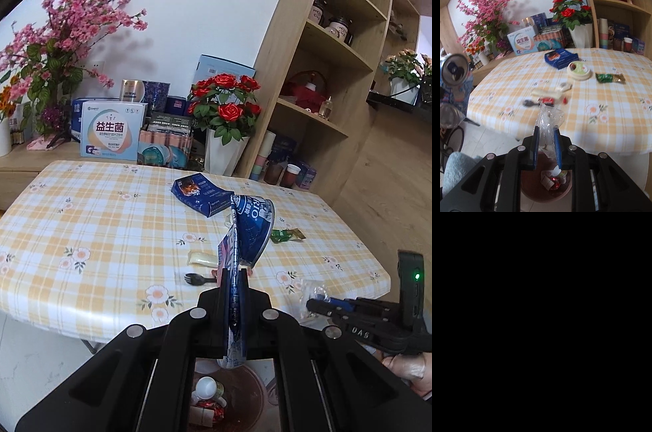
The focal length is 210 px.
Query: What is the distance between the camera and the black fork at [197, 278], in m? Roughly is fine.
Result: 0.36 metres
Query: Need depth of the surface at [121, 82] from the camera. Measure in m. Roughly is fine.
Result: 0.79 metres
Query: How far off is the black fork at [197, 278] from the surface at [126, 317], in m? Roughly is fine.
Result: 0.15 metres
